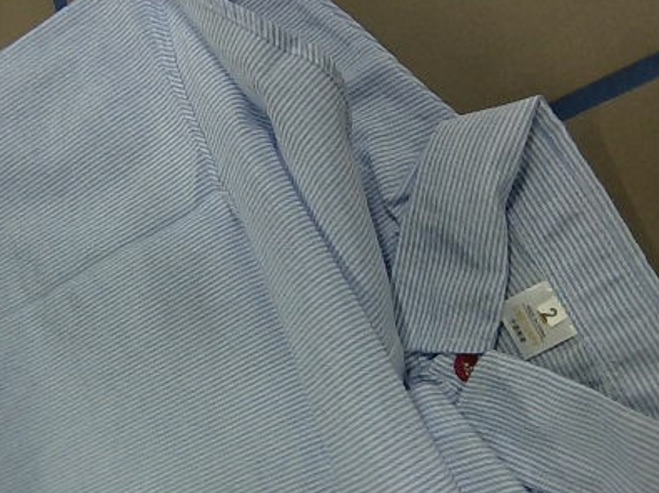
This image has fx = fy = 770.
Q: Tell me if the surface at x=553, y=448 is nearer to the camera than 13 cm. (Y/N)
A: N
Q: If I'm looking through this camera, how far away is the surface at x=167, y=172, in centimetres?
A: 38.8 cm
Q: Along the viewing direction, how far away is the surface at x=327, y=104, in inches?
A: 12.5 in
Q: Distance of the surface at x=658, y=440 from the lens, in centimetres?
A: 28.1 cm
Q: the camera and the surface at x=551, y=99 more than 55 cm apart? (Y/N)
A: N
